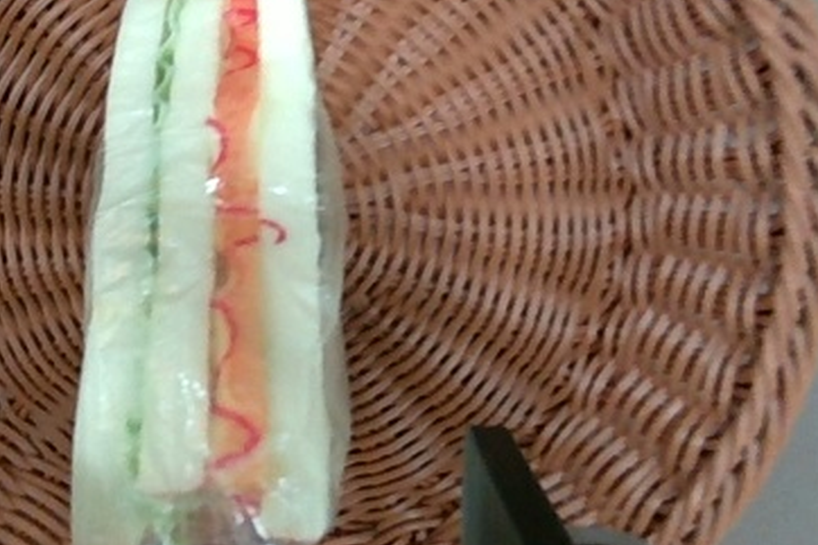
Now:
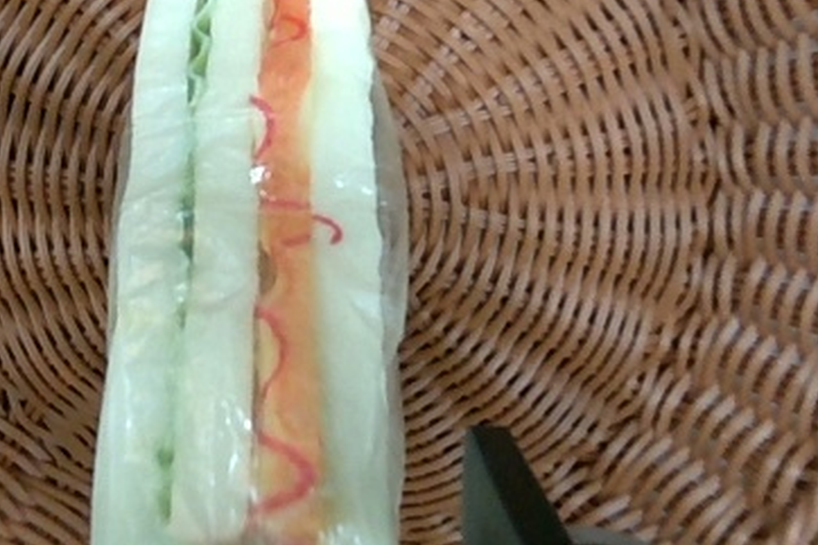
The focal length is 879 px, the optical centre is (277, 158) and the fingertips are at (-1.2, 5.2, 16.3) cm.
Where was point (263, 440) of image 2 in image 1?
[217, 410]
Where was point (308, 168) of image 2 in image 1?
[256, 179]
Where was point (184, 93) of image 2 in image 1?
[150, 116]
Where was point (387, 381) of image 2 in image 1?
[324, 358]
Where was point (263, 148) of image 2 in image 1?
[218, 162]
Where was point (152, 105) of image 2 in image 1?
[122, 126]
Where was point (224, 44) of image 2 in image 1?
[185, 72]
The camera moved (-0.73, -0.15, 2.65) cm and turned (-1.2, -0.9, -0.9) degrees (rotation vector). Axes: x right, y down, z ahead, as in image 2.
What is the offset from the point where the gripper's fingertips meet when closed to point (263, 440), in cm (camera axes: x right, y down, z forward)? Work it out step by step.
In image 1: (217, 410)
Lens distortion: small
Without the rotation = (217, 410) rotated by (1.2, 0.9, 0.9) degrees = (227, 389)
Disparity in y = 389 - 440 = -51 px
Pixels from centre = 389 - 158 = 231 px
Depth = (focal length * move down - pixels from centre * move ahead) / disparity = (879 * (-0.15) - 231 * 2.65) / (-51) = (-131.85 - 612.15) / (-51) = -744 / (-51) = 14.6 cm
Right of the camera = (x - centre x) * depth / focal length = (263 - 277) * 14.6 / 879 = -0.2 cm
Down from the camera = (y - centre y) * depth / focal length = (440 - 158) * 14.6 / 879 = 4.7 cm
From the fingertips = (right, down, depth) - fingertips = (-0.2, 4.7, 14.6) - (-1.2, 5.2, 16.3) = (1.0, -0.5, -1.7) cm
Between the fingers? yes
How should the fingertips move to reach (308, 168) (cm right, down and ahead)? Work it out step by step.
In image 1: (256, 179)
Lens distortion: small
Without the rotation = (256, 179) rotated by (1.2, 0.9, 0.9) degrees = (270, 160)
Disparity in x = 270 - 308 = -38 px
Pixels from centre = 270 - 277 = -7 px
Depth = (focal length * move right - pixels from centre * move ahead) / disparity = (879 * (-0.73) - (-7) * 2.65) / (-38) = (-641.67 - (-18.55)) / (-38) = -623.12 / (-38) = 16.4 cm
Right of the camera = (x - centre x) * depth / focal length = (308 - 277) * 16.4 / 879 = 0.6 cm
Down from the camera = (y - centre y) * depth / focal length = (168 - 158) * 16.4 / 879 = 0.2 cm
From the fingertips = (right, down, depth) - fingertips = (0.6, 0.2, 16.4) - (-1.2, 5.2, 16.3) = (1.8, -5.0, 0.1) cm
Between the fingers? no
